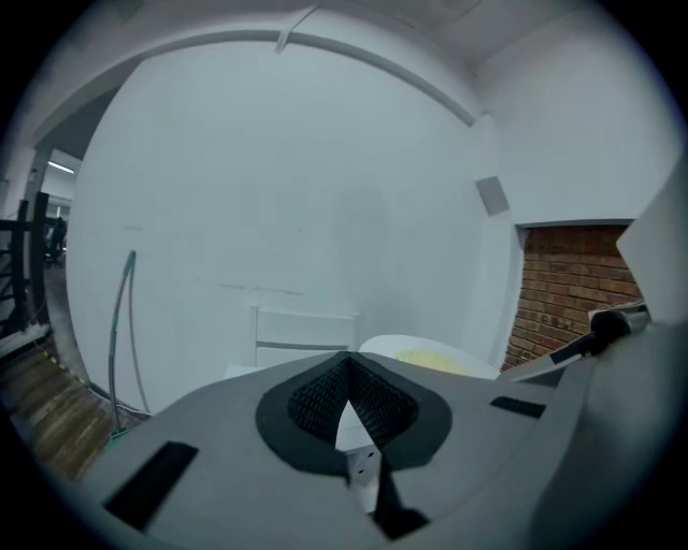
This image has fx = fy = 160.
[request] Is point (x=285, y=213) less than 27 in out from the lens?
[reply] Yep
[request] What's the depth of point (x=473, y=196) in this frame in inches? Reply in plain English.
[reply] Somewhere near 27.9 in.
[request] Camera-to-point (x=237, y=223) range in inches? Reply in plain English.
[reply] That's 17.3 in.
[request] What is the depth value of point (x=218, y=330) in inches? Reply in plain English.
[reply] It's about 17.2 in away.
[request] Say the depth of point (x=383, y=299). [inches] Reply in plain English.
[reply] Close to 23.3 in.
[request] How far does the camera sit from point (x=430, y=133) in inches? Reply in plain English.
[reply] That's 23.5 in.
